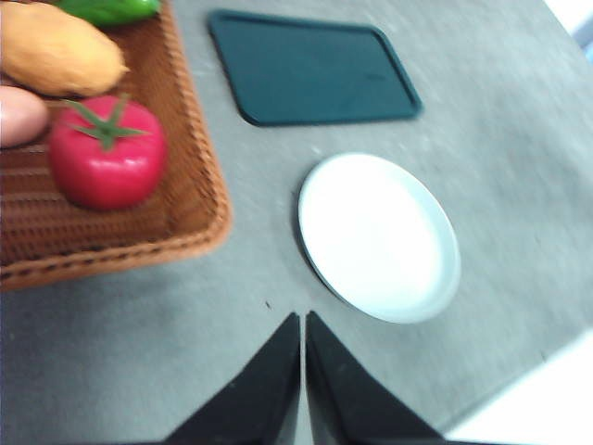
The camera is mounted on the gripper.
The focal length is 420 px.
- Is there an orange fruit in view?
- Yes.
- Point to a pale pink fruit. Write "unknown" for anything that's not in the picture.
- 19,112
- Of the point at 12,276 and the point at 447,243, which has the smaller depth?
- The point at 12,276.
